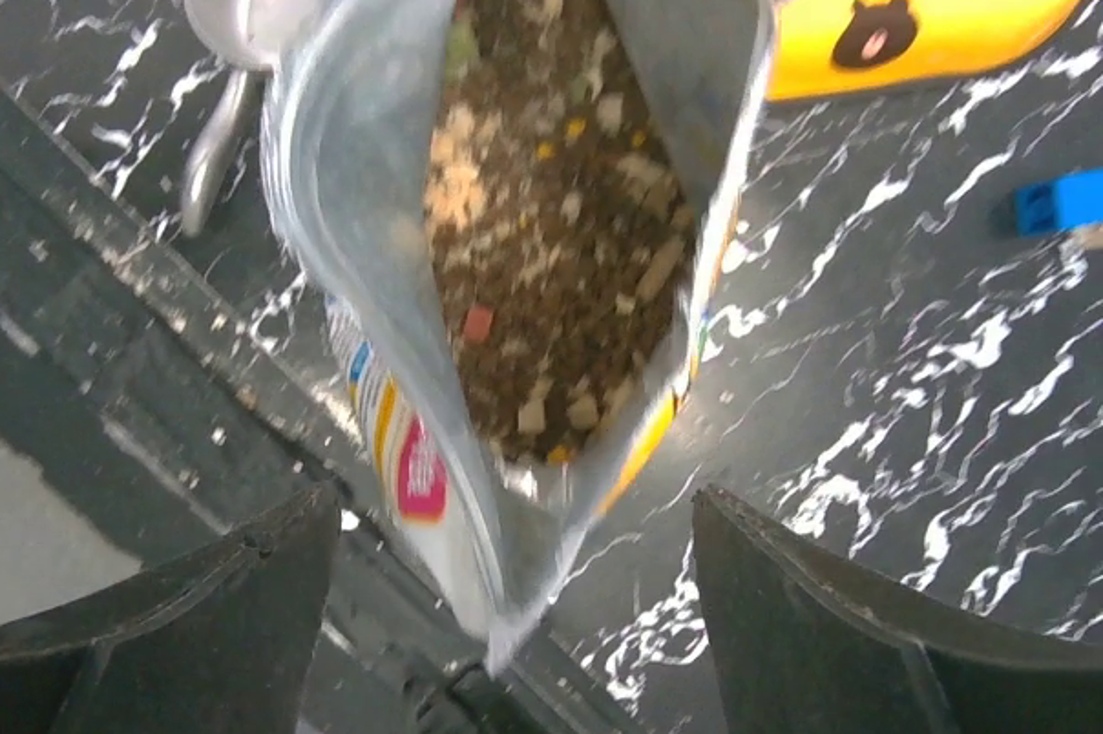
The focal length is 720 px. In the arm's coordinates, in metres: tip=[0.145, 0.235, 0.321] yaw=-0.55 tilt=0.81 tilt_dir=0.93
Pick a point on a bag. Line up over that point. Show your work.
Bag: pixel (495, 528)
Going straight down, the gripper lands at: (501, 476)
Offset right in the picture: about -0.002 m
Offset up in the picture: about -0.013 m
Picture right, in the arm's axes = (cos(yaw), sin(yaw)) = (cos(-0.55), sin(-0.55)) = (0.853, -0.523)
Picture up, in the arm's axes = (-sin(yaw), cos(yaw)) = (0.523, 0.853)
Move = offset right * picture right + offset up * picture up = -0.002 * (0.853, -0.523) + (-0.013) * (0.523, 0.853) = (-0.009, -0.010) m
Goal = tip + move = (0.145, 0.235) + (-0.009, -0.010) = (0.136, 0.225) m
Length of the move = sqrt((-0.009)^2 + (-0.010)^2) = 0.013 m
Already lined up (within 0.02 m)? 0.013 < 0.02, so yes
